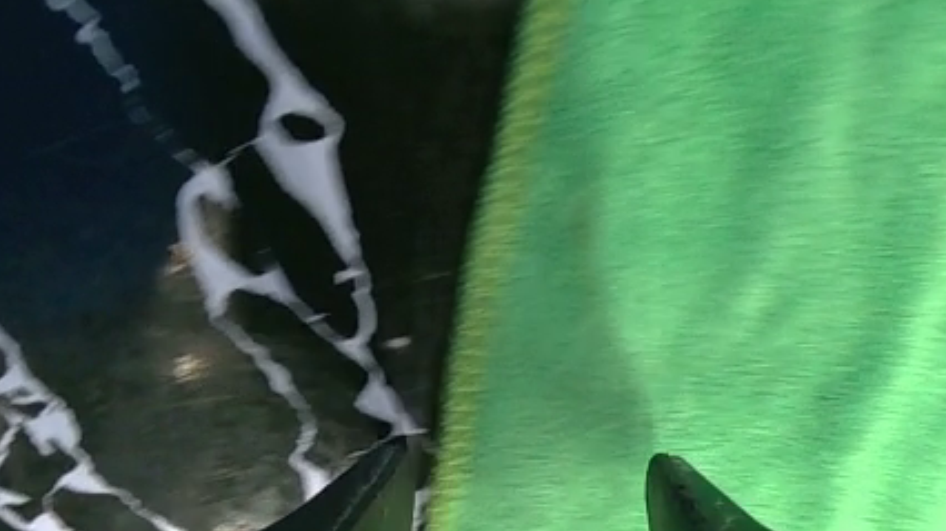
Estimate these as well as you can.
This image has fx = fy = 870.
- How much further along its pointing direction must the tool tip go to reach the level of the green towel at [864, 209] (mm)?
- About 33 mm.
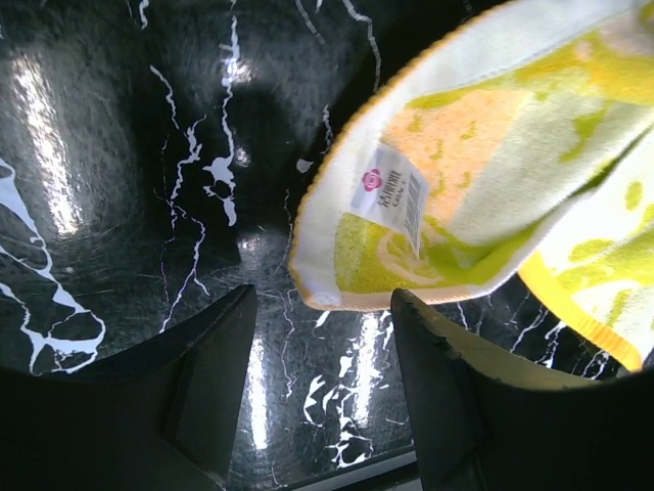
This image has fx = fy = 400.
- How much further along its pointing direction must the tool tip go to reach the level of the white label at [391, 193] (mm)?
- About 38 mm.
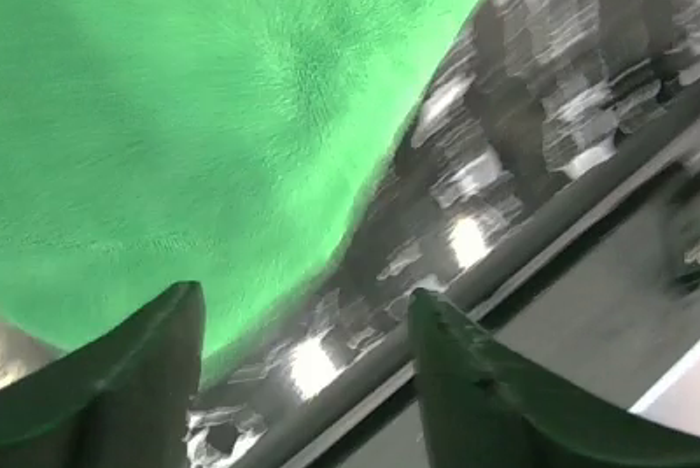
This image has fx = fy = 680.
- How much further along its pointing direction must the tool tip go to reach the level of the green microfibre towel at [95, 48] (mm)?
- About 96 mm.
